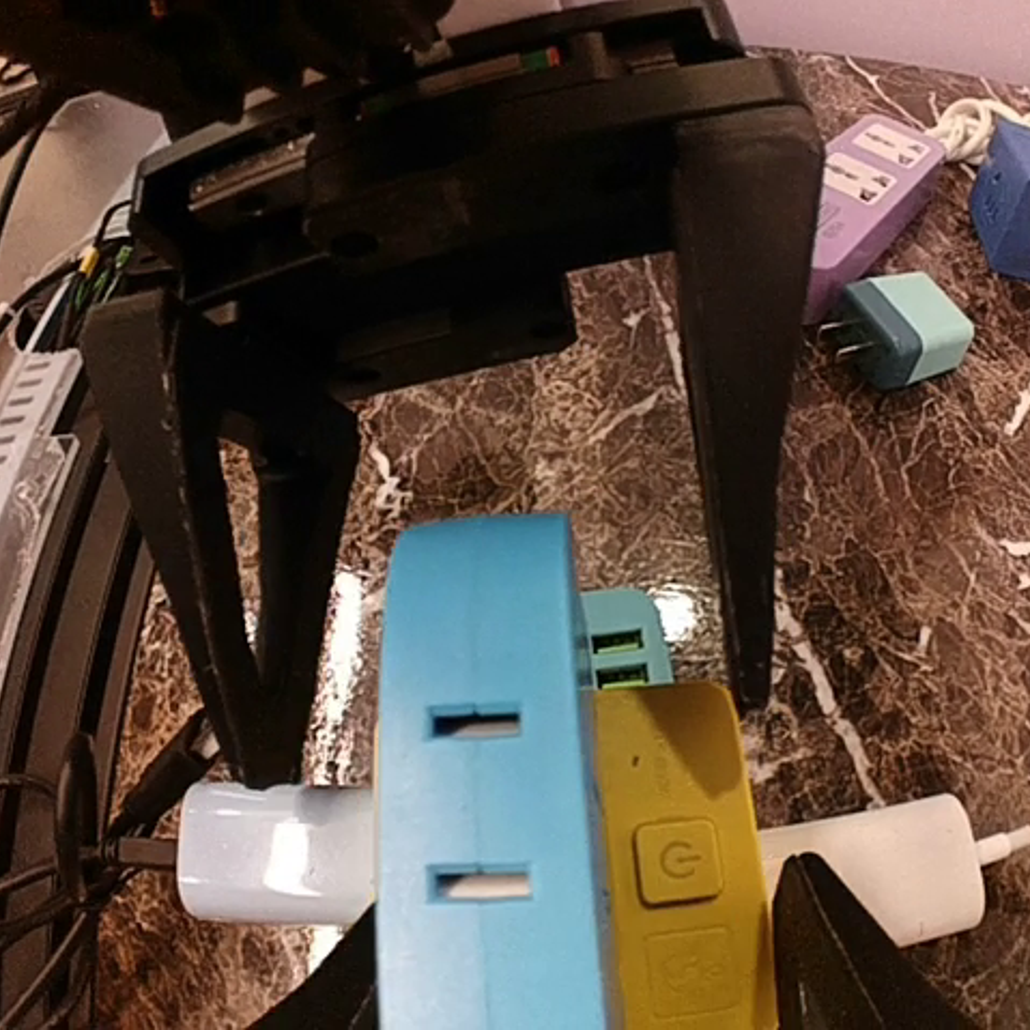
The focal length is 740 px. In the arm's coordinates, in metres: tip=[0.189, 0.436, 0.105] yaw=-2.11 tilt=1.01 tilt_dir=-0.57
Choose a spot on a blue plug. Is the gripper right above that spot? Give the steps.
Blue plug: pixel (482, 794)
Spot straight below the gripper: (618, 890)
Error right in the image ≈ -0.014 m
Error up in the image ≈ 0.006 m
Image right, in the arm's axes = (cos(yaw), sin(yaw)) = (cos(-2.11), sin(-2.11)) = (-0.513, -0.858)
Image up, in the arm's axes = (-sin(yaw), cos(yaw)) = (0.858, -0.513)
Move = error right · image right + error up · image up = -0.014 · (-0.513, -0.858) + 0.006 · (0.858, -0.513) = (0.012, 0.009) m
Goal = tip + move = (0.189, 0.436) + (0.012, 0.009) = (0.201, 0.445) m
Distance to move = √(0.012² + 0.009²) = 0.015 m
Lined up (within 0.02 m)? 0.015 < 0.02, so yes
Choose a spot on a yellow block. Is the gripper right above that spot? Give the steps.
Yellow block: pixel (680, 859)
Spot straight below the gripper: (618, 890)
Error right in the image ≈ 0.008 m
Error up in the image ≈ 0.005 m
Image right, in the arm's axes = (cos(yaw), sin(yaw)) = (cos(-2.11), sin(-2.11)) = (-0.513, -0.858)
Image up, in the arm's axes = (-sin(yaw), cos(yaw)) = (0.858, -0.513)
Move = error right · image right + error up · image up = 0.008 · (-0.513, -0.858) + 0.005 · (0.858, -0.513) = (0.000, -0.009) m
Goal = tip + move = (0.189, 0.436) + (0.000, -0.009) = (0.189, 0.427) m
Distance to move = √(0.000² + (-0.009)²) = 0.009 m
Lined up (within 0.02 m)? 0.009 < 0.02, so yes
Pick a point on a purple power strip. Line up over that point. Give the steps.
Purple power strip: pixel (878, 181)
Spot straight below the gripper: (618, 890)
Error right in the image ≈ 0.124 m
Error up in the image ≈ 0.287 m
Image right, in the arm's axes = (cos(yaw), sin(yaw)) = (cos(-2.11), sin(-2.11)) = (-0.513, -0.858)
Image up, in the arm's axes = (-sin(yaw), cos(yaw)) = (0.858, -0.513)
Move = error right · image right + error up · image up = 0.124 · (-0.513, -0.858) + 0.287 · (0.858, -0.513) = (0.183, -0.254) m
Goal = tip + move = (0.189, 0.436) + (0.183, -0.254) = (0.372, 0.182) m
Distance to move = √(0.183² + (-0.254)²) = 0.313 m
Lined up to begin with (within 0.02 m)? 0.313 ≥ 0.02, so no
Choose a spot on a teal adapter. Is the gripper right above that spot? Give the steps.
Teal adapter: pixel (895, 332)
Spot straight below the gripper: (618, 890)
Error right in the image ≈ 0.106 m
Error up in the image ≈ 0.188 m
Image right, in the arm's axes = (cos(yaw), sin(yaw)) = (cos(-2.11), sin(-2.11)) = (-0.513, -0.858)
Image up, in the arm's axes = (-sin(yaw), cos(yaw)) = (0.858, -0.513)
Move = error right · image right + error up · image up = 0.106 · (-0.513, -0.858) + 0.188 · (0.858, -0.513) = (0.107, -0.187) m
Goal = tip + move = (0.189, 0.436) + (0.107, -0.187) = (0.296, 0.249) m
Distance to move = √(0.107² + (-0.187)²) = 0.215 m
Lined up (within 0.02 m)? 0.215 ≥ 0.02, so no
